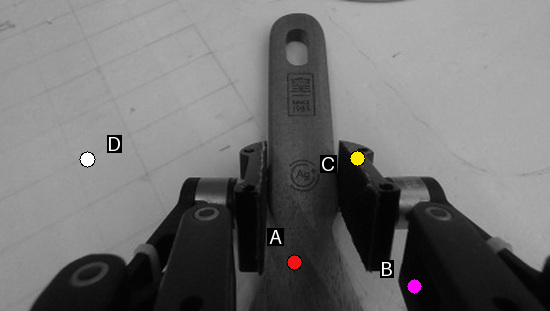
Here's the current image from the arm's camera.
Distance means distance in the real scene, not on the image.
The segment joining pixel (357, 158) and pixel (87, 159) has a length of 10.4 centimeters.
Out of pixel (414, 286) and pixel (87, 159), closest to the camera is pixel (414, 286).
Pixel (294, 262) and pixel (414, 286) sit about 3.1 centimeters from each other.
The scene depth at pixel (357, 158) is 8.0 centimeters.
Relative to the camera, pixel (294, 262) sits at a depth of 8.1 centimeters.
